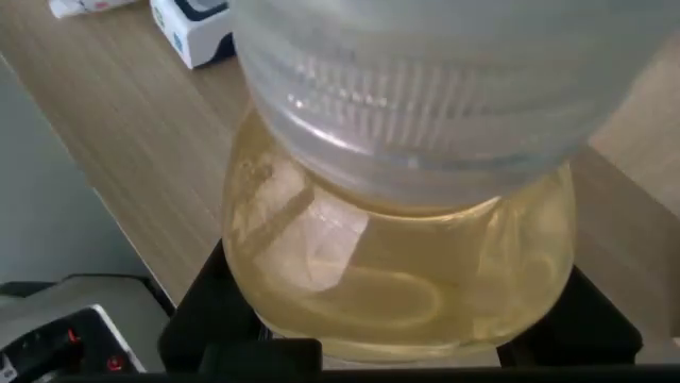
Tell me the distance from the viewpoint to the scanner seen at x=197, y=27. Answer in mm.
351 mm
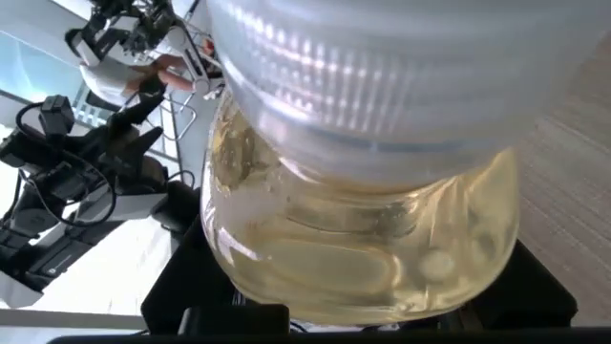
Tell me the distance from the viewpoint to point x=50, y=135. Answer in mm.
416 mm
